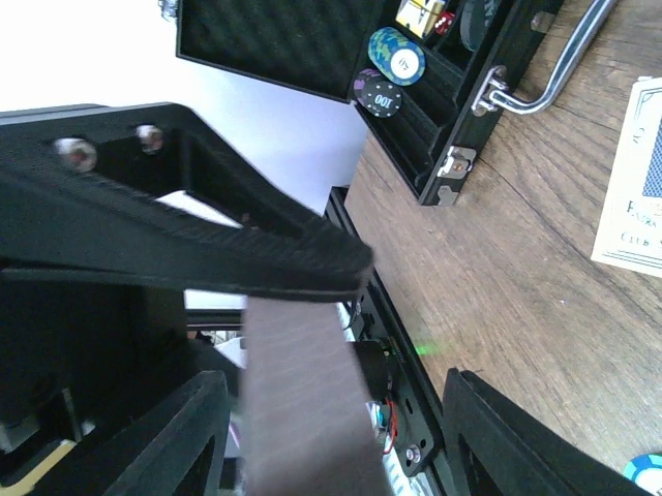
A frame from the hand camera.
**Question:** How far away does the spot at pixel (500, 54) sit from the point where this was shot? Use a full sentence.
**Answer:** The distance from the camera to the spot at pixel (500, 54) is 26.5 centimeters.

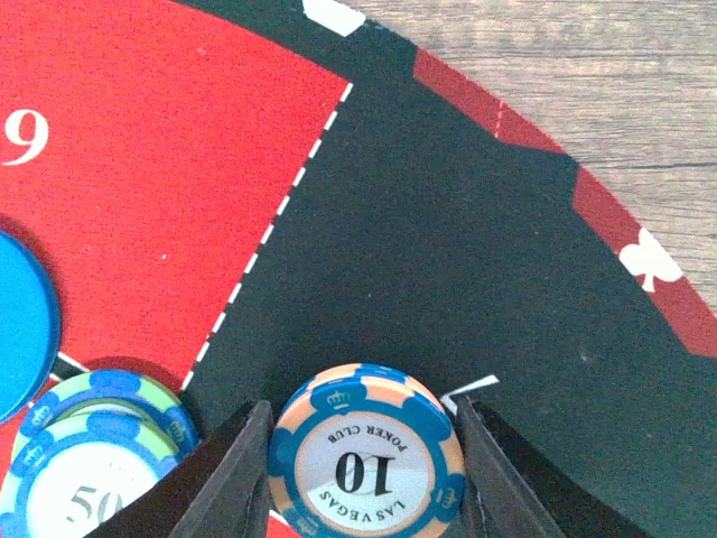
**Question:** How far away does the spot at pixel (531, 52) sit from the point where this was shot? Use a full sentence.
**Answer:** The distance from the camera to the spot at pixel (531, 52) is 10.6 centimeters.

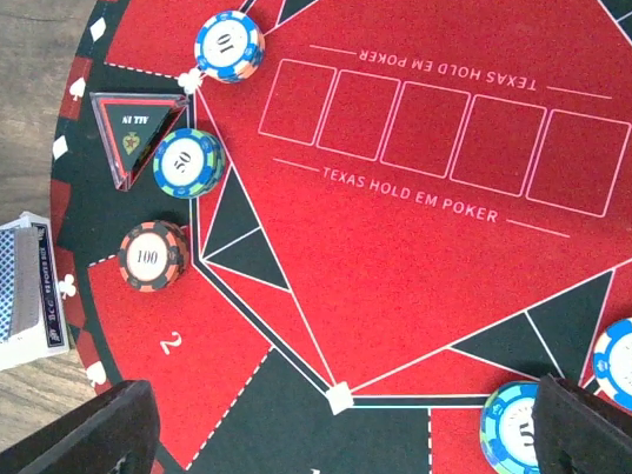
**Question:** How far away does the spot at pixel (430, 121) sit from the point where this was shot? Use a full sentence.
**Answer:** The distance from the camera to the spot at pixel (430, 121) is 23.5 centimeters.

